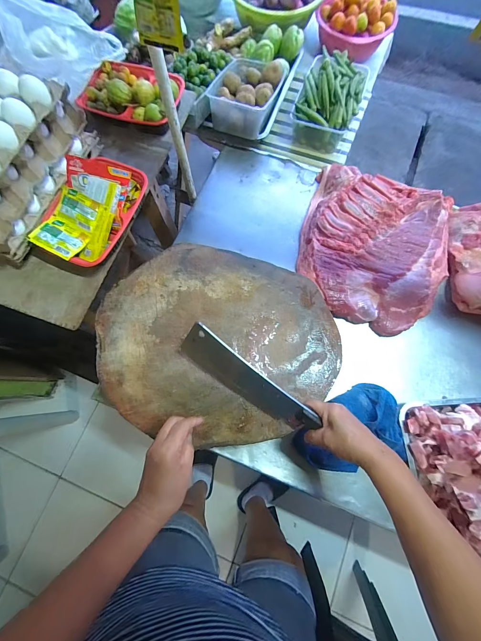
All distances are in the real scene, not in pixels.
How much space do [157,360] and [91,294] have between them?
0.17 m

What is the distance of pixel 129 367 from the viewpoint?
0.51 meters

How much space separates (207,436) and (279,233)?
19.70 inches

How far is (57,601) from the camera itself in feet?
0.90

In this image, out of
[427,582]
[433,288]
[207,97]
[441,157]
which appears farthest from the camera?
[441,157]

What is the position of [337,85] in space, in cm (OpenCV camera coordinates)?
(24.3, -59.1, 68.7)

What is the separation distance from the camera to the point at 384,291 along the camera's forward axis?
62.0 cm

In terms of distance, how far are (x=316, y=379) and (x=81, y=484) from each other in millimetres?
1223

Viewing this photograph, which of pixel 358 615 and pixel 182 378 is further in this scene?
pixel 358 615

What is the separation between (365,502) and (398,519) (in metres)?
0.23

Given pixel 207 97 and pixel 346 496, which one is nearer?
pixel 346 496

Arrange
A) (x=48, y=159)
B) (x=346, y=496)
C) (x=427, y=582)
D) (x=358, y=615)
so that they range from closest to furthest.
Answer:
(x=427, y=582)
(x=48, y=159)
(x=346, y=496)
(x=358, y=615)

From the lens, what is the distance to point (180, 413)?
1.632 ft

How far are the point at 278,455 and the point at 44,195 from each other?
0.68m

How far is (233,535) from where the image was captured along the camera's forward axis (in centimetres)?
107.4

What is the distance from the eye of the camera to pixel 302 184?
734 millimetres

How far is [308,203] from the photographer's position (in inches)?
28.01

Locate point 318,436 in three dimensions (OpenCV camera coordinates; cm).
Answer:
(12.2, 18.3, 43.1)

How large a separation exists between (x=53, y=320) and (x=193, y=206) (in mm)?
437

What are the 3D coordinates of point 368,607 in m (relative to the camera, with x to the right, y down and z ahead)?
(0.419, 0.938, 0.894)

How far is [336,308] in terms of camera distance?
622 millimetres

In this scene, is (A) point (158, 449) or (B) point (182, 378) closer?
(A) point (158, 449)

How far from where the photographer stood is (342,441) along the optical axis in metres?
0.40
